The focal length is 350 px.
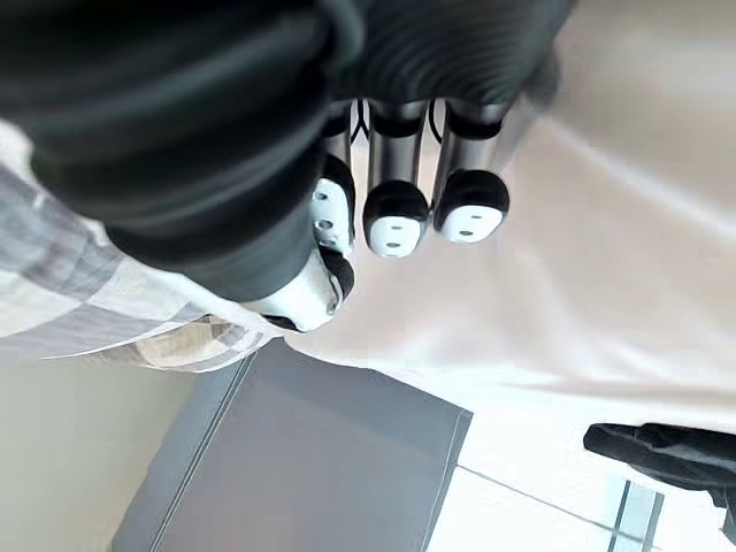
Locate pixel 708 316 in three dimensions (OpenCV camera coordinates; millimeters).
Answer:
(158, 13, 153)

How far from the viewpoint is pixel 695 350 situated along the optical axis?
0.17 metres

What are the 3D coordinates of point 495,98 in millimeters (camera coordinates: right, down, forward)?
(29, -40, 72)

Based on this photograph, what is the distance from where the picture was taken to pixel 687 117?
10.6cm

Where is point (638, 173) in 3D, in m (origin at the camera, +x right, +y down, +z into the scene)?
(0.101, -0.042, 0.124)

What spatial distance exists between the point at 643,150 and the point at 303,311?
12.7 cm

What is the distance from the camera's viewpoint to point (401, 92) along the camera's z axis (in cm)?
6.8

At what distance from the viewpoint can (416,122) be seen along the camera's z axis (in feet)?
0.30

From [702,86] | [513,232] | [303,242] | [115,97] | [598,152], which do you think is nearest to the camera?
[115,97]

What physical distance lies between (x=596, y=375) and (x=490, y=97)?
0.20m

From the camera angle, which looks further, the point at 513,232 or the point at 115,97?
the point at 513,232

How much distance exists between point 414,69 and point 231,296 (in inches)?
2.32

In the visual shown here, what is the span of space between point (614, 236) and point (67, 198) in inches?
7.09

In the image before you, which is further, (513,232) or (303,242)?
(513,232)

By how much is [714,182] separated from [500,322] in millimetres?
118

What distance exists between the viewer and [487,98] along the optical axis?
0.236ft

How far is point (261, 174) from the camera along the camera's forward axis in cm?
5.5

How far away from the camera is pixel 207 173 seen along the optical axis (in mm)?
50

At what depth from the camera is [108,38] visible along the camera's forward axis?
37 millimetres

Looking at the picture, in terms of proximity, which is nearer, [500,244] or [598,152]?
[598,152]

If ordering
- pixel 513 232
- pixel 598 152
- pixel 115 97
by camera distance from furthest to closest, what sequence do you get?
pixel 513 232, pixel 598 152, pixel 115 97

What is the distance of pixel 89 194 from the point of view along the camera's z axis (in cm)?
5.0
